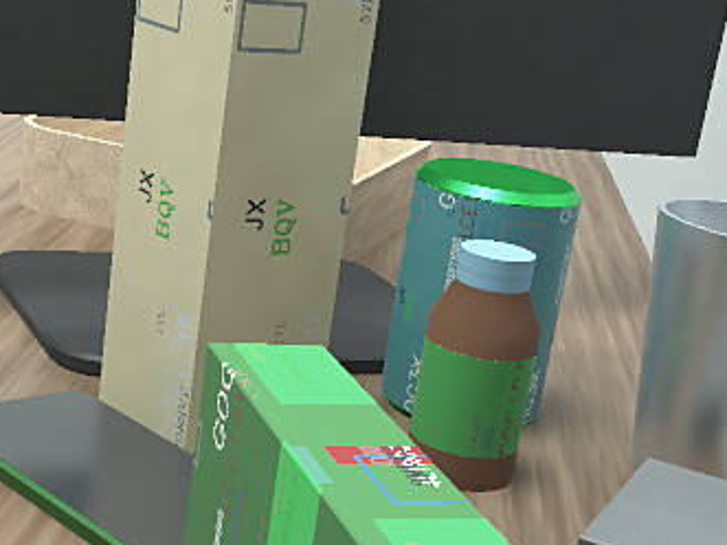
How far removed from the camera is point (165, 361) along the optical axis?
604 mm

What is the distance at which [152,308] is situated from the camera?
0.61 m

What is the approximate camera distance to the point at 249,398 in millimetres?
421

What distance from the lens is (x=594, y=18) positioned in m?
0.82

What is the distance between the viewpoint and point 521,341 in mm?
597

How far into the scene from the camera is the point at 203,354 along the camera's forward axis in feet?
1.94

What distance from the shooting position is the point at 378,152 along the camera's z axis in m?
1.10

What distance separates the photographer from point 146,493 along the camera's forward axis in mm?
542

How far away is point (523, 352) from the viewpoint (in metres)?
0.60
